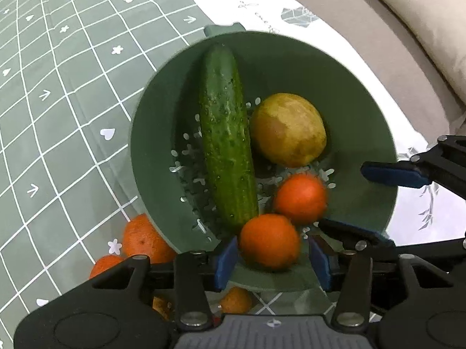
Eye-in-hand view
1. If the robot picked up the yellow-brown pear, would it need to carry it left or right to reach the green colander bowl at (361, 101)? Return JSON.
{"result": "right"}
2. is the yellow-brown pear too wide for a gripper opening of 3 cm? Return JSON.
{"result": true}
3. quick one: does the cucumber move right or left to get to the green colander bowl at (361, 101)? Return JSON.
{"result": "right"}
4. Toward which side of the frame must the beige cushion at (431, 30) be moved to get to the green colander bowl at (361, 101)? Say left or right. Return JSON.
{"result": "left"}
